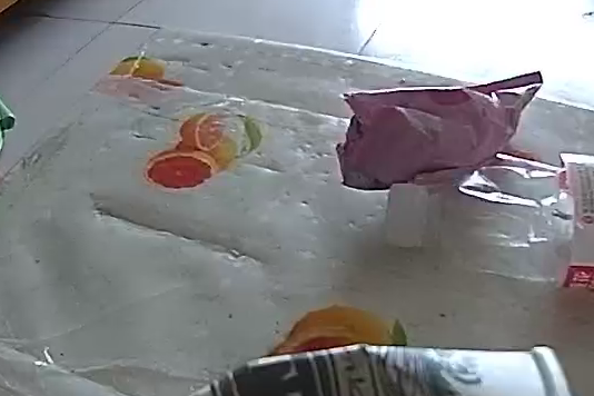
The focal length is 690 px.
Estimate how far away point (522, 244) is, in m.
0.353
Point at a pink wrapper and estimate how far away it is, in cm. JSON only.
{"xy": [403, 135], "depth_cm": 33.1}
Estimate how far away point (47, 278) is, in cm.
32.7
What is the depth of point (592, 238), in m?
0.301
